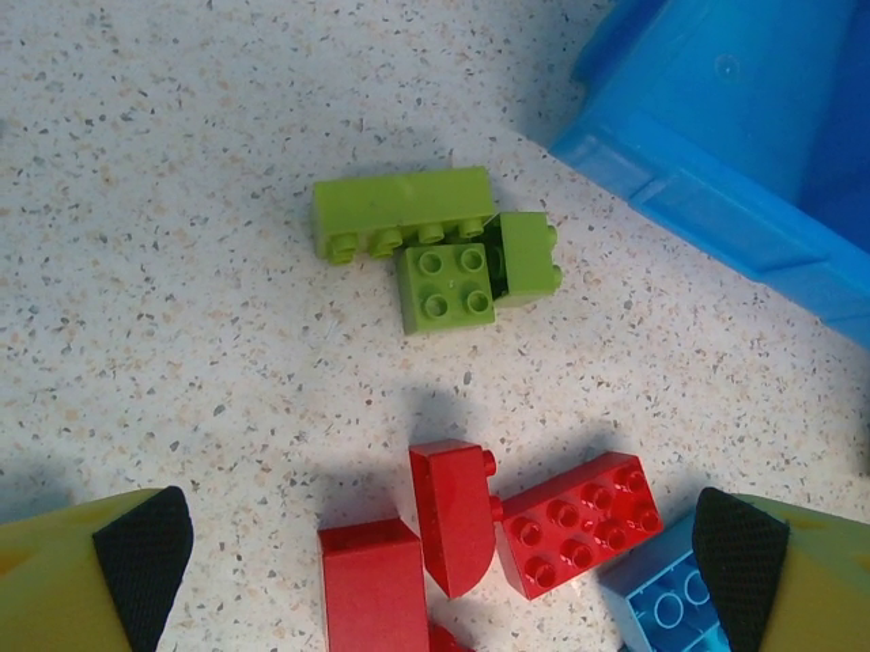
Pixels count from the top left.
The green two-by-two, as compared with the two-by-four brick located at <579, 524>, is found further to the left in the image.
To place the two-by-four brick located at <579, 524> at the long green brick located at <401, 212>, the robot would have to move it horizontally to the left in the image.
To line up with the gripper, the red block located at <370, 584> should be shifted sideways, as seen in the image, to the right.
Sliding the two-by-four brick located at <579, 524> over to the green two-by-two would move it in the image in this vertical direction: up.
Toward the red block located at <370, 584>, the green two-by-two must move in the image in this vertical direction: down.
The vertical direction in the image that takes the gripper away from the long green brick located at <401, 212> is down.
